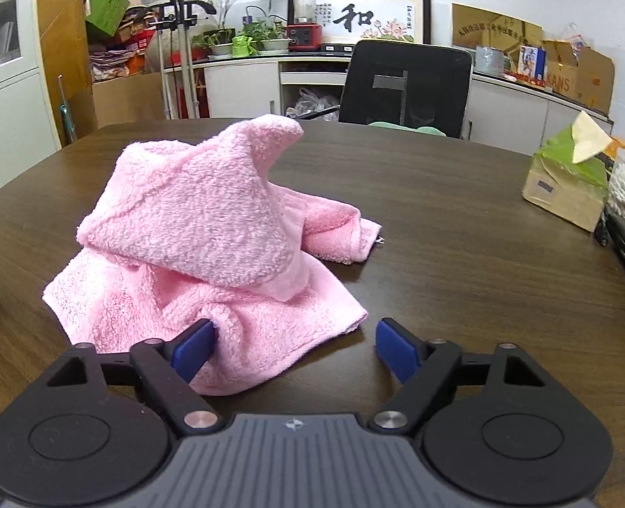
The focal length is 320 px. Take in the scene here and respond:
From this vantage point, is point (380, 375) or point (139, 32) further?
point (139, 32)

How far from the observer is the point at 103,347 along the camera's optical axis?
13.9 centimetres

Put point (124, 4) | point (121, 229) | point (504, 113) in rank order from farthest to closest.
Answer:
1. point (124, 4)
2. point (504, 113)
3. point (121, 229)

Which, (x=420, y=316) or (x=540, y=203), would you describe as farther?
(x=540, y=203)

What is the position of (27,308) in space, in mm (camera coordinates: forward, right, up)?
(165, -209, -41)

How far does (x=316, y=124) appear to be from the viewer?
0.473 meters

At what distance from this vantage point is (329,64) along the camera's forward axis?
1.322 metres

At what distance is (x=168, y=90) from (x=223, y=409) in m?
1.648

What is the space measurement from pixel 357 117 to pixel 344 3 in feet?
3.555

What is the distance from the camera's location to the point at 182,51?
3.717 ft

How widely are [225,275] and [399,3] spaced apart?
1974 millimetres

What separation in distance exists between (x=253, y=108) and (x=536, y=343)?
1549mm

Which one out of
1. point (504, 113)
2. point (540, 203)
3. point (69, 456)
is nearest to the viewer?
point (69, 456)

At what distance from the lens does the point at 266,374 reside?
14.1cm

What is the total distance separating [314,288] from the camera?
173 mm

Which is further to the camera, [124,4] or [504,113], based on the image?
[124,4]

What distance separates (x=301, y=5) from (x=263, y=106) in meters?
0.686

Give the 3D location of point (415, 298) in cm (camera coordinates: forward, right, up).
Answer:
(18.3, 6.1, -2.6)

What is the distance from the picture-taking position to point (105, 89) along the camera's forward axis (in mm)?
1154

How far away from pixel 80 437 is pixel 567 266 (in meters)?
0.301

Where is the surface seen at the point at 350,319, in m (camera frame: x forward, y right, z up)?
(0.162, 0.020, -0.034)

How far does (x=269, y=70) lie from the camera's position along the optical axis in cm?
131.2

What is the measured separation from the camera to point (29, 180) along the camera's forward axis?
14.73 inches
